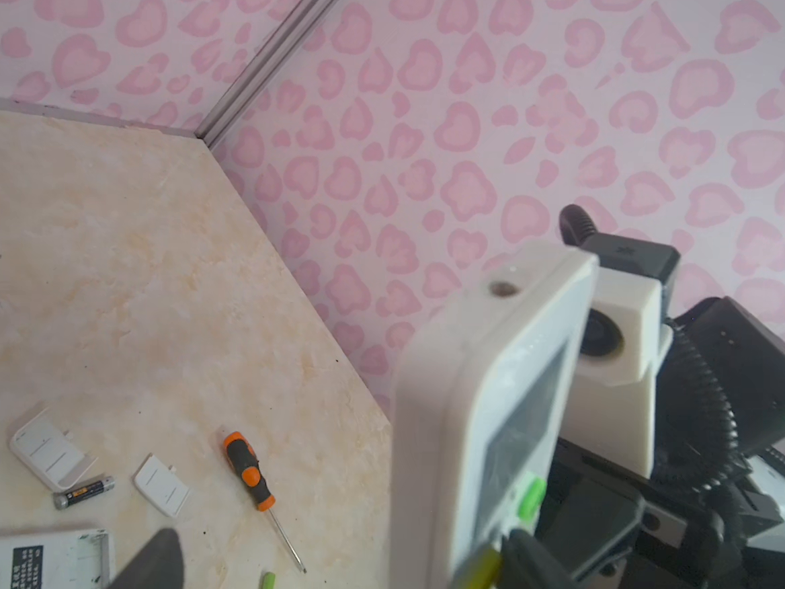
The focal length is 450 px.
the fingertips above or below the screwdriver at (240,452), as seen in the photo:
below
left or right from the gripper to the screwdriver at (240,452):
left
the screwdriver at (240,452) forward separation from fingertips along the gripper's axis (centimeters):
28.7
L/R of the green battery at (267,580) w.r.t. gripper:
left
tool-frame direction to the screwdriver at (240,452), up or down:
down
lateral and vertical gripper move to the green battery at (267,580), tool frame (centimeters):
left 6.2 / down 32.5
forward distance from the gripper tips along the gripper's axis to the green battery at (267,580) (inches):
8.1
